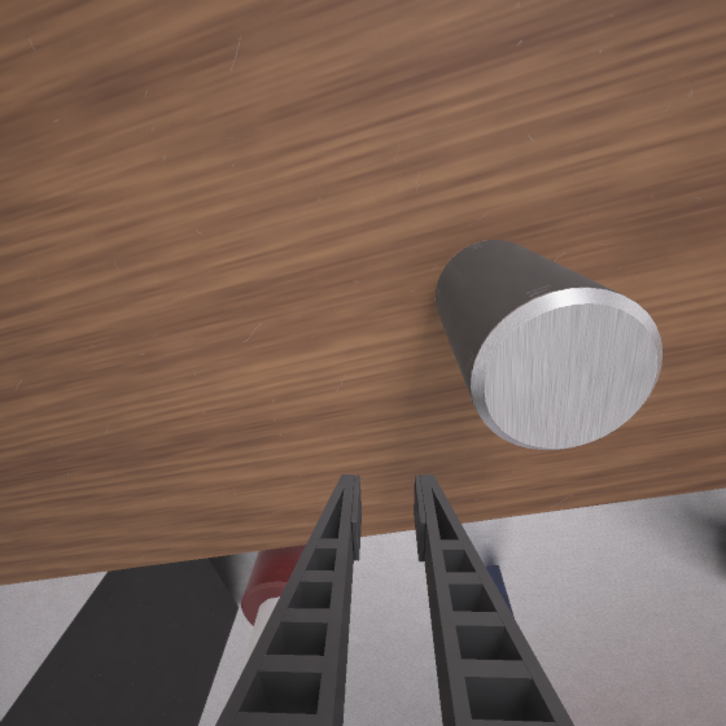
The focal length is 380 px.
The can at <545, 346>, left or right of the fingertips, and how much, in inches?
2.1 in to the right
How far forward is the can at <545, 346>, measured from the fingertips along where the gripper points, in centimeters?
roughly 2.5 cm
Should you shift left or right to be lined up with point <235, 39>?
left
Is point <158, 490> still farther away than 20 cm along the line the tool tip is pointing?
no
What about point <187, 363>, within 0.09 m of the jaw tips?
no
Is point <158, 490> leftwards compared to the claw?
yes
